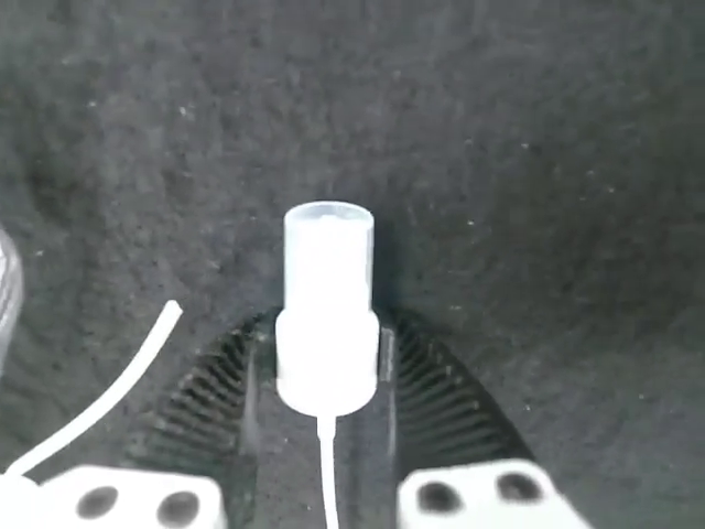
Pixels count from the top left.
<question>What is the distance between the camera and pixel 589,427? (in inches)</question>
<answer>5.1 inches</answer>
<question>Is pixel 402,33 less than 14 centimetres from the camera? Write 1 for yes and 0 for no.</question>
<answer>1</answer>
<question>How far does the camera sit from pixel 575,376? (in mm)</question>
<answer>123 millimetres</answer>
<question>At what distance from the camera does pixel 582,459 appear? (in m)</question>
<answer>0.136 metres</answer>
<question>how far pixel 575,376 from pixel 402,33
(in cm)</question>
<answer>8.9 centimetres</answer>
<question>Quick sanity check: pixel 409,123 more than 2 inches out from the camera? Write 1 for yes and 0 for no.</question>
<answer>1</answer>
